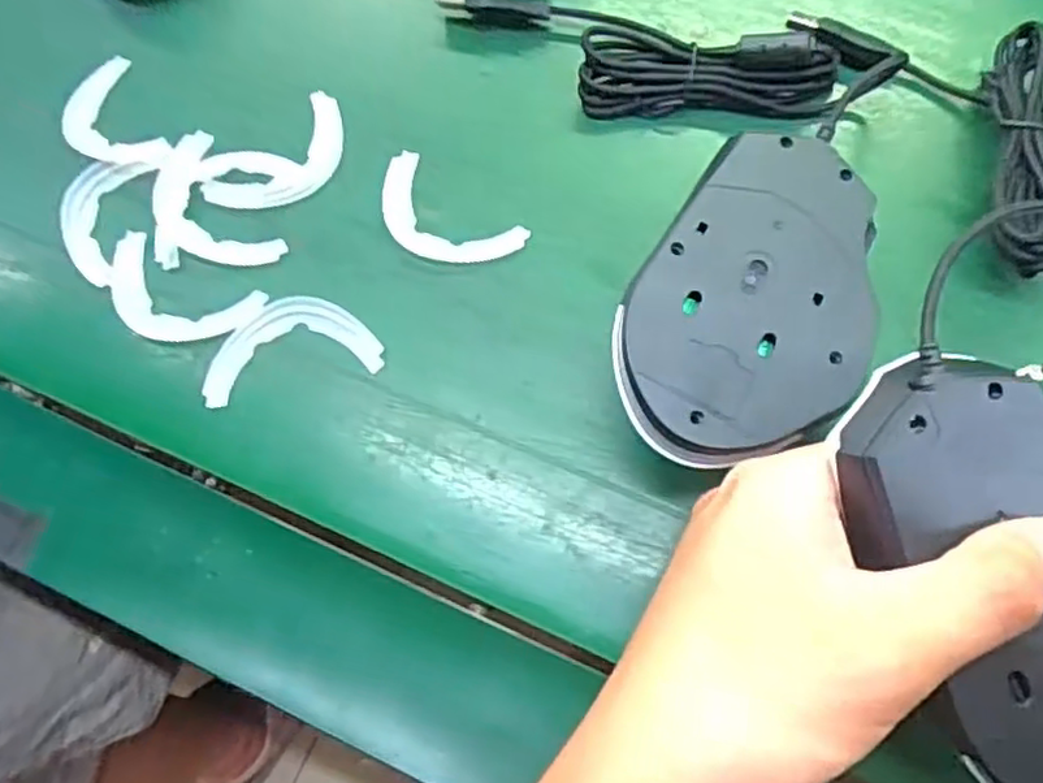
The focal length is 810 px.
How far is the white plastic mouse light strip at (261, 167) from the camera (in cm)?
33.1
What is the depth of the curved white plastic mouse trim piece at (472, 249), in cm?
31.5
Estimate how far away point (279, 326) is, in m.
0.297
